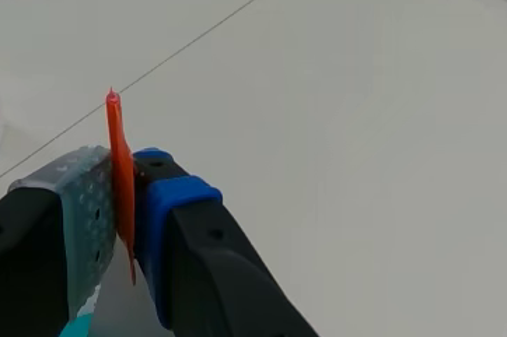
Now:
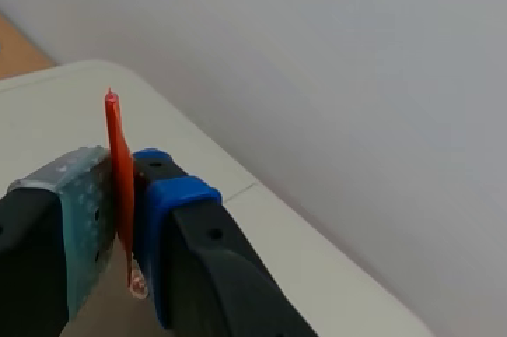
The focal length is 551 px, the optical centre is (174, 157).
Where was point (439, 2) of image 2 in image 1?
out of view
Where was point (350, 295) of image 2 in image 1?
[504, 40]
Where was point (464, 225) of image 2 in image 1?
out of view
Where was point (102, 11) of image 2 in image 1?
out of view
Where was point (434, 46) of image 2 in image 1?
out of view
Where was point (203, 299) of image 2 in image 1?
on the gripper
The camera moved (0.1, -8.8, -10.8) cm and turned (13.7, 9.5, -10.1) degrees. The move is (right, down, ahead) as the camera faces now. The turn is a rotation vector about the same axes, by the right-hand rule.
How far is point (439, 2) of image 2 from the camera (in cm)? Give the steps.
Same point in image 1: out of view, so can't triangulate
Estimated depth ≈ 58.3 cm
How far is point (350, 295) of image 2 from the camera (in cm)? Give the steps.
Same point in image 1: (504, 40)
Lens distortion: too large to triangulate
Estimated depth ≈ 55.8 cm
